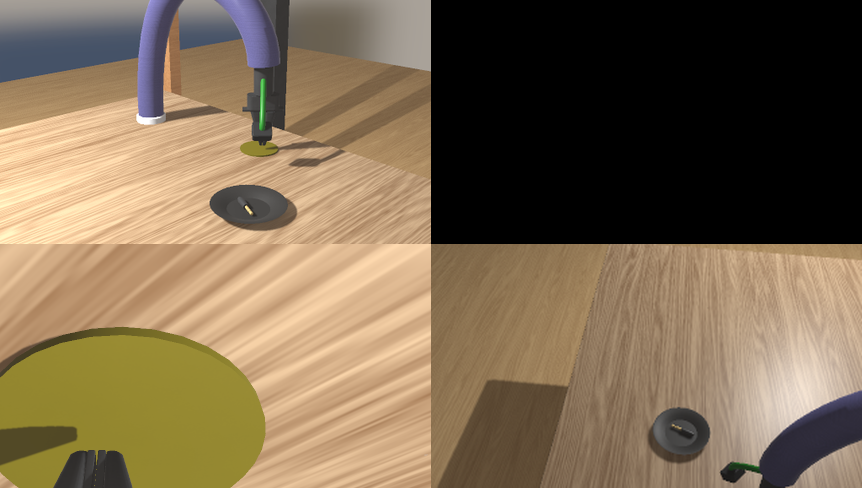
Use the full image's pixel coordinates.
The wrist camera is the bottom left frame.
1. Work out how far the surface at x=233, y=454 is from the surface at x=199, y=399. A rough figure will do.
3 centimetres.
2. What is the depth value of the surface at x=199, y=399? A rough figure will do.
12 centimetres.
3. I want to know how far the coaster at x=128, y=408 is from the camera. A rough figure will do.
11 centimetres.
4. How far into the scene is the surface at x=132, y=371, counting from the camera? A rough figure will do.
10 centimetres.
